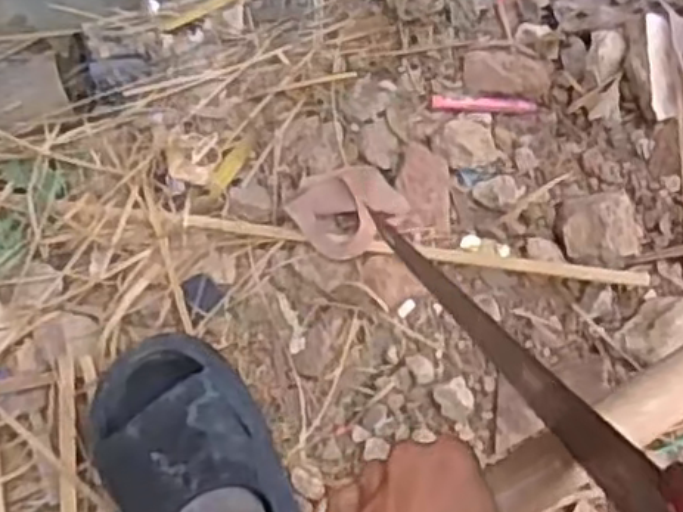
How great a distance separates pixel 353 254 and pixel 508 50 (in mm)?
253

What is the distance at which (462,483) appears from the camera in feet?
1.569

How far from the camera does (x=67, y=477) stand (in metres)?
0.773

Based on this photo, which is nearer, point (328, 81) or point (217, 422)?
point (217, 422)

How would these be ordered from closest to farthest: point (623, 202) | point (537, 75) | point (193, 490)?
point (193, 490), point (623, 202), point (537, 75)

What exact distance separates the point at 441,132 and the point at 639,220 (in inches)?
7.66

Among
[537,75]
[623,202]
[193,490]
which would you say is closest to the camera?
[193,490]

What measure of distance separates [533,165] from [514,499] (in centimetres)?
40.7

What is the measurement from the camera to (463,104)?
2.827ft

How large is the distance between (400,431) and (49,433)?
27.6 centimetres

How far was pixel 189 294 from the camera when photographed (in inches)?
32.03

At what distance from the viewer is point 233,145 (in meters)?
0.872

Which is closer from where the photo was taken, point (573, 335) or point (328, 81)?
point (573, 335)

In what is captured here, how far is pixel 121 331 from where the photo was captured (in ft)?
2.674

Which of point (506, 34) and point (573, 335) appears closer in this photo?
point (573, 335)

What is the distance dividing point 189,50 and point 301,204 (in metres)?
0.220

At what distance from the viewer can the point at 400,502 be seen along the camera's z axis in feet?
1.553

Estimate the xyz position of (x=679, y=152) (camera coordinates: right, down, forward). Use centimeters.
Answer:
(30.1, -9.1, 78.8)

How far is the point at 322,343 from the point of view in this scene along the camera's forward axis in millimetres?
781

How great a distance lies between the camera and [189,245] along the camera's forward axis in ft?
2.721

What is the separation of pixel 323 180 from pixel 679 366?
1.284 feet

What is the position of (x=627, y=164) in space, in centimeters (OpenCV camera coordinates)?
(25.8, -8.2, 80.5)

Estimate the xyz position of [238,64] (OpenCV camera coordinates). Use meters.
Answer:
(-0.095, -0.183, 0.897)
